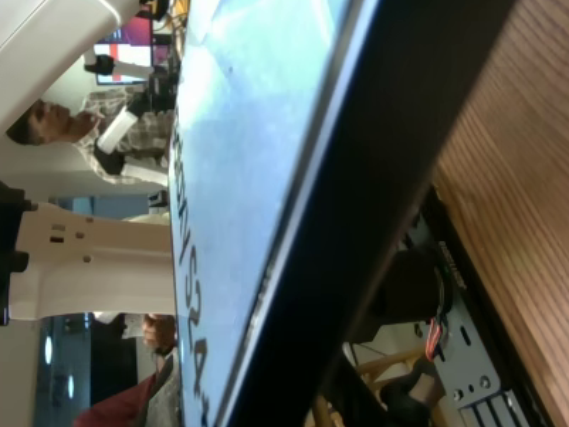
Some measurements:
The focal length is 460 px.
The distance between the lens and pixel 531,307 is 14.0in.
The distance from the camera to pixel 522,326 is 14.4in.
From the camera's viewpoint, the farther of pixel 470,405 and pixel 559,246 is pixel 470,405.
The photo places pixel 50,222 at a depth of 10.9in.
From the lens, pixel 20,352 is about 144.8in away.
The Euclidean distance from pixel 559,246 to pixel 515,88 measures 4.7in.
